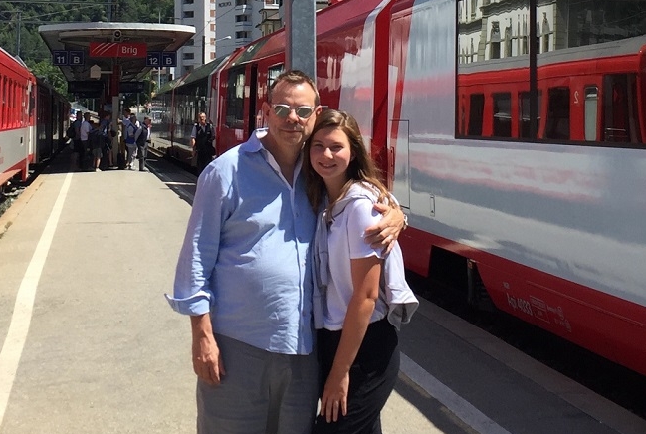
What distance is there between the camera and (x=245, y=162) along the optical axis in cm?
319

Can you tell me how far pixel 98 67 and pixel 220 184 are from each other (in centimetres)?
3019

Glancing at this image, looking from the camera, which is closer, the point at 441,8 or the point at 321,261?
the point at 321,261

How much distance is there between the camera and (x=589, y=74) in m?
5.78

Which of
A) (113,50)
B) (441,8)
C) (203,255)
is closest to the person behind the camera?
(203,255)

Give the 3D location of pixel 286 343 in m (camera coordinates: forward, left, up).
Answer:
(3.12, 0.12, -0.40)

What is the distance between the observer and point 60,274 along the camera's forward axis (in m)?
9.75

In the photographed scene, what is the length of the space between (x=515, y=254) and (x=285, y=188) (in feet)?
12.0

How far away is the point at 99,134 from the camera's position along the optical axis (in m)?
26.8

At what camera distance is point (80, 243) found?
1180 centimetres

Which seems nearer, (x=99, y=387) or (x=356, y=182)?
(x=356, y=182)

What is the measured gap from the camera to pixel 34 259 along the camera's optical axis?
10575 mm

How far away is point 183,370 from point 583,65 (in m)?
3.12

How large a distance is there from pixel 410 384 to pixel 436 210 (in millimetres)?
2166

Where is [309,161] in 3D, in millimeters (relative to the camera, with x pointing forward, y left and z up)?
(3223, 45, 179)

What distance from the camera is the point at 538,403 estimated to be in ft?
19.1

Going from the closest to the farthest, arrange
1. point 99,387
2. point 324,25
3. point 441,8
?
point 99,387
point 441,8
point 324,25

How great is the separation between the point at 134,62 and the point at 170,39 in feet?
11.6

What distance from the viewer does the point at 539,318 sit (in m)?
6.44

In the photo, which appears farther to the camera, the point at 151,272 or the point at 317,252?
the point at 151,272

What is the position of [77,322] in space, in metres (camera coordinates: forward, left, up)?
(7.78, 1.94, -0.83)

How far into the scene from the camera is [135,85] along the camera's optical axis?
36639 mm

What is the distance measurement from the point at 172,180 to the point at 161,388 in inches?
692
